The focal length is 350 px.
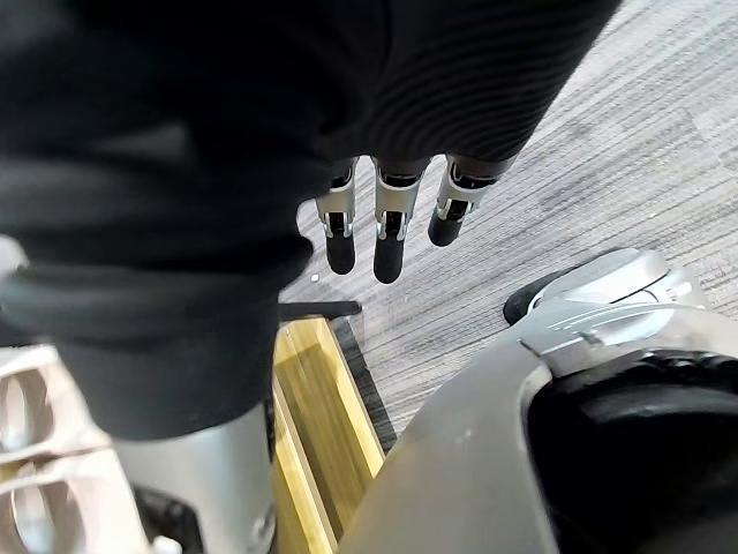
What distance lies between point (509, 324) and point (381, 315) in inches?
8.75

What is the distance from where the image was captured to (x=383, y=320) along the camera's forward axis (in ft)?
2.127

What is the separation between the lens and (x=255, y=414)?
68 mm

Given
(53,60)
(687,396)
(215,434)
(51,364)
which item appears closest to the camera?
(53,60)

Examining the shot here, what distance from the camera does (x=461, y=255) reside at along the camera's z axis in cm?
57.3

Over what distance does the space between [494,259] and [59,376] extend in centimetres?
54.2

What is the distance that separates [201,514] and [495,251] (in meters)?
0.554

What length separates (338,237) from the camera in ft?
0.574

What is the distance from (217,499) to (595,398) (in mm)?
107

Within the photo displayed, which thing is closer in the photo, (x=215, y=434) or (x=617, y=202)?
(x=215, y=434)

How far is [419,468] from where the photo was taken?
0.085 meters

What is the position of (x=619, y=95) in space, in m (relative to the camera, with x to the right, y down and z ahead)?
(0.357, -0.272, 0.466)

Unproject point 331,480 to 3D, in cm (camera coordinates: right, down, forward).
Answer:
(-4.5, 30.5, 56.4)

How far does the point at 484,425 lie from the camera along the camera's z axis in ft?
0.267

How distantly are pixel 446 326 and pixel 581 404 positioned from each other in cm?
49.1

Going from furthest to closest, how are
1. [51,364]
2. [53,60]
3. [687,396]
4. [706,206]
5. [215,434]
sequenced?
1. [706,206]
2. [51,364]
3. [687,396]
4. [215,434]
5. [53,60]

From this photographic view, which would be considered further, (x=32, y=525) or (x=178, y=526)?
(x=32, y=525)

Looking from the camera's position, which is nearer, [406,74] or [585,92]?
[406,74]

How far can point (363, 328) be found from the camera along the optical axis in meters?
0.670

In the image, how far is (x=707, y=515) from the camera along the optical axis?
8.8 centimetres

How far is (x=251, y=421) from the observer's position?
67mm

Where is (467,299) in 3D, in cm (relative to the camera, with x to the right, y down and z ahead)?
(17.9, 1.0, 57.0)

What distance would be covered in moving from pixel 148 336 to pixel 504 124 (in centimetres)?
8.3
